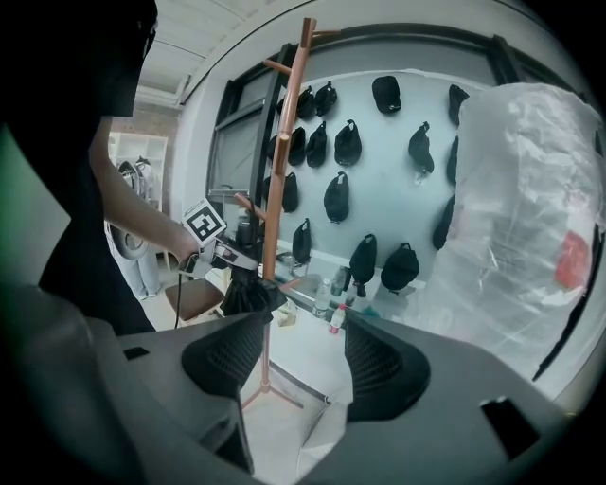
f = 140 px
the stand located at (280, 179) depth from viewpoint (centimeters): 30.3
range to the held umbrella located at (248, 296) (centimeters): 33.0
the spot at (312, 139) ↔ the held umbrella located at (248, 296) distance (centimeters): 87.4
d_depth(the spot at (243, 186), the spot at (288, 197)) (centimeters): 22.6
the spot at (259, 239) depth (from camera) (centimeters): 109.4
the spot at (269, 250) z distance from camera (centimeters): 34.7
